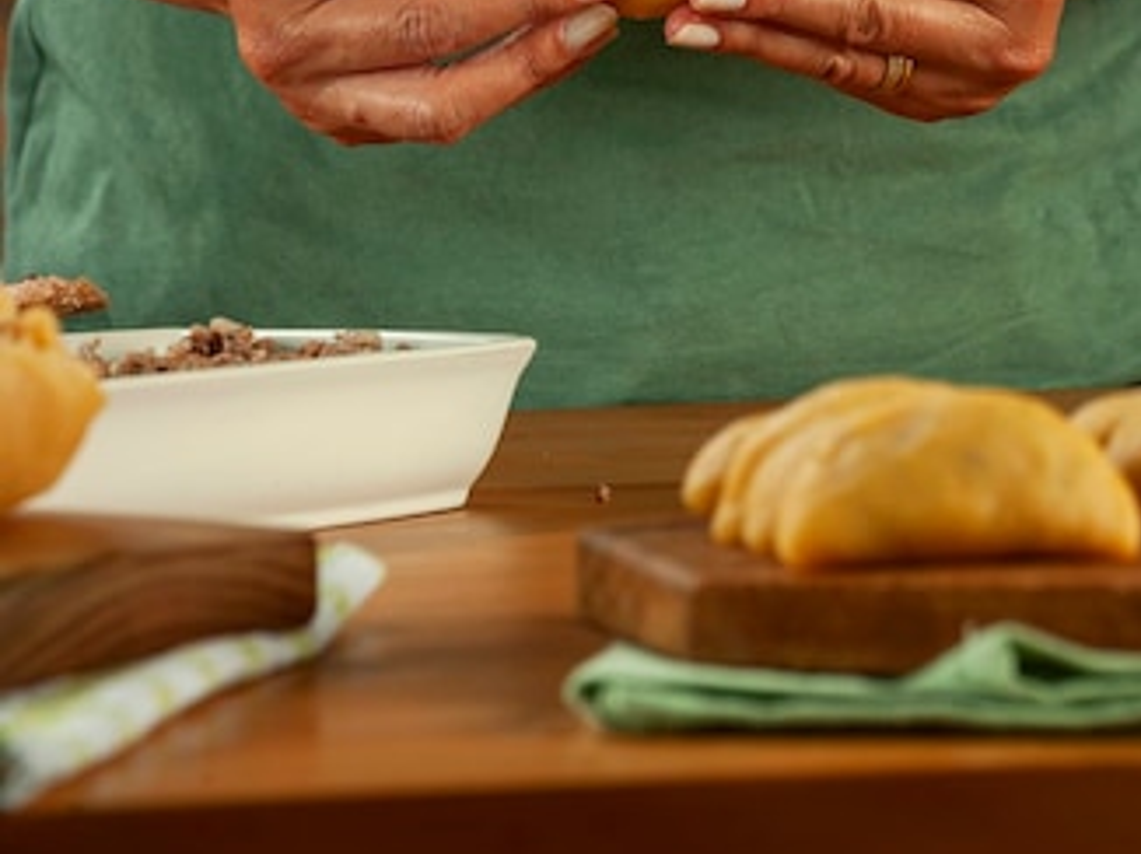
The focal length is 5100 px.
Query: Quick one: depth of the bowl of meat filling at x=285, y=421 (m)?
Result: 1.67
